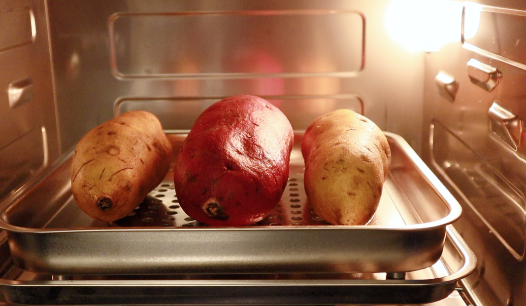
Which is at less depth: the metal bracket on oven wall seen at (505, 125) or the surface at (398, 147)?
The metal bracket on oven wall seen at (505, 125)
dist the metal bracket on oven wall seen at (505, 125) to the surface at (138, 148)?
~26.8 centimeters
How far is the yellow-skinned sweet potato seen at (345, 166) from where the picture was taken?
~53.7 centimeters
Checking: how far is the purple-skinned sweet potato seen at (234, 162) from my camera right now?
~53.0 centimeters
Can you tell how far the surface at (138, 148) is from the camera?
~57.9 centimeters
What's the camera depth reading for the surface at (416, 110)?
~71.7 centimeters
